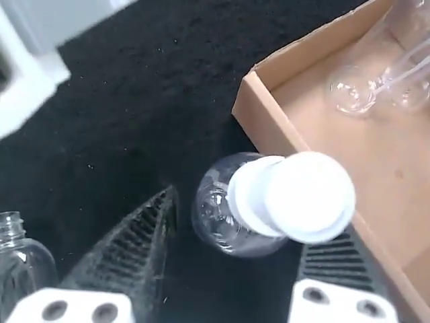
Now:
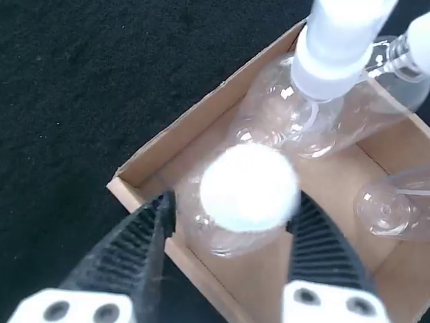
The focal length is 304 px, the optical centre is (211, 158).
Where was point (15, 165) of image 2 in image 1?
[133, 70]
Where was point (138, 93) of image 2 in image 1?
[249, 27]
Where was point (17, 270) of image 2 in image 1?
[125, 159]
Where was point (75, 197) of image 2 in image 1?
[183, 107]
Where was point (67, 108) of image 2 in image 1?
[185, 29]
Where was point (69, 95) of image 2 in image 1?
[188, 19]
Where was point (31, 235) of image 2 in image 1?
[142, 132]
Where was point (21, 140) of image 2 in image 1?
[141, 50]
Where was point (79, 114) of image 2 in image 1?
[195, 36]
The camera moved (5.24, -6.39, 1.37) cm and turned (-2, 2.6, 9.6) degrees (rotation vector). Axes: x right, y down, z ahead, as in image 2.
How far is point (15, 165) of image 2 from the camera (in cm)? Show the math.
Match in image 1: (133, 70)
Lens distortion: small
With the camera's turn undone = (133, 70) rotated by (2, -2.6, -9.6) degrees = (102, 73)
Shift in y = 73 − 165 = -92 px
Pixels from centre = 73 − 158 = -85 px
Depth = (focal length × move down − pixels from centre × move ahead) ÷ shift = (304 × (-6.39) − (-85) × 1.37) ÷ (-92) = (-1942.56 − (-116.45)) ÷ (-92) = -1826.11 ÷ (-92) = 19.8 cm
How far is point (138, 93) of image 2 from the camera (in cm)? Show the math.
Match in image 1: (249, 27)
Lens distortion: small
With the camera's turn undone = (249, 27) rotated by (2, -2.6, -9.6) degrees = (212, 11)
Shift in y = 11 − 93 = -82 px
Pixels from centre = 11 − 158 = -147 px
Depth = (focal length × move down − pixels from centre × move ahead) ÷ shift = (304 × (-6.39) − (-147) × 1.37) ÷ (-82) = (-1942.56 − (-201.39)) ÷ (-82) = -1741.17 ÷ (-82) = 21.2 cm
